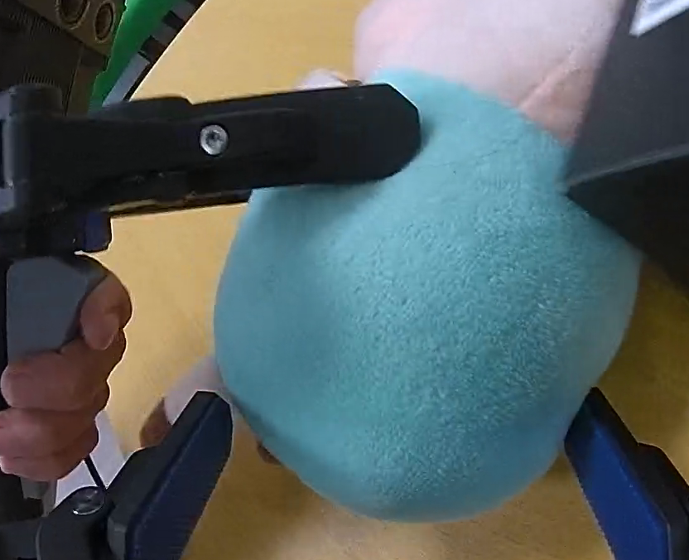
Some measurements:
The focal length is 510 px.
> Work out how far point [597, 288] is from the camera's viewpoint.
73 mm.
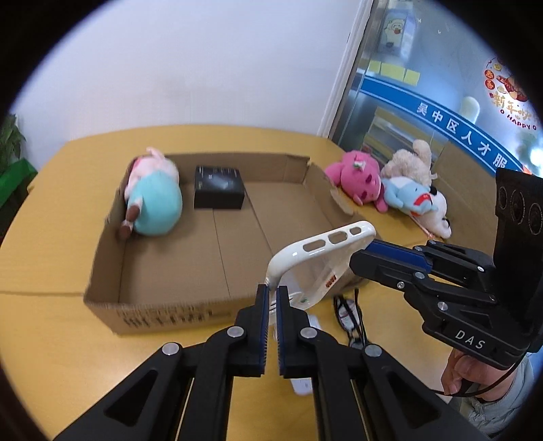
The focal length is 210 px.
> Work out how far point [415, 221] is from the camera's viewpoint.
617 mm.
